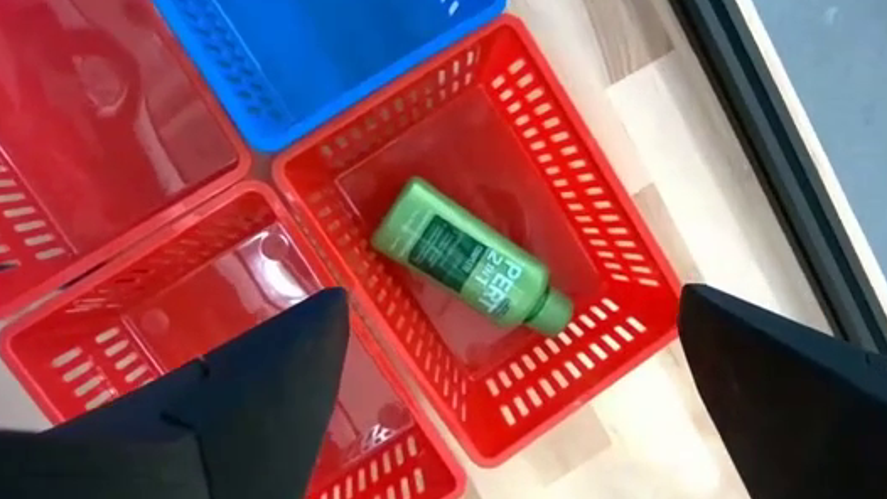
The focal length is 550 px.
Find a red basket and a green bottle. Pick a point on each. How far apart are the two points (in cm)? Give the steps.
Red basket: pixel (474, 125), depth ~ 26.8 cm
Green bottle: pixel (430, 235), depth ~ 24.2 cm
Difference across the image ~ 5.6 cm
Depth difference = 26.8 - 24.2 = 2.6 cm
Straight-line distance = sqrt(difference across the image**2 + depth difference**2) = sqrt(5.6**2 + 2.6**2) = 6.2 cm
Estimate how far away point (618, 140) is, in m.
0.28
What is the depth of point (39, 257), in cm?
22.3
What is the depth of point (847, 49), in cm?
119.6
